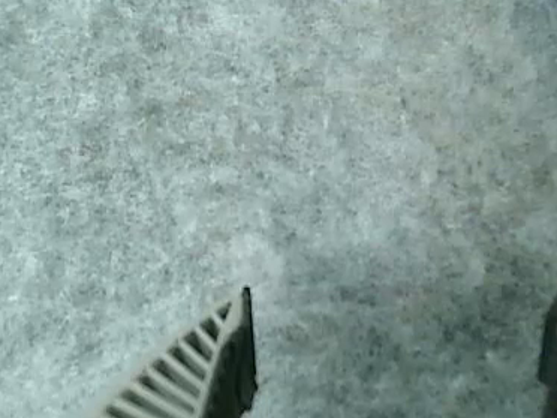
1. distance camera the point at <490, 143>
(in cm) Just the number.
14.8
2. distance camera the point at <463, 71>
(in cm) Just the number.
15.3
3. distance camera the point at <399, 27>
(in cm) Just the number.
15.9
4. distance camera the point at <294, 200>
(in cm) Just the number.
15.4
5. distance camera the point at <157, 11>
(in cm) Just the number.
17.3
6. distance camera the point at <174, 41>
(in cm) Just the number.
17.0
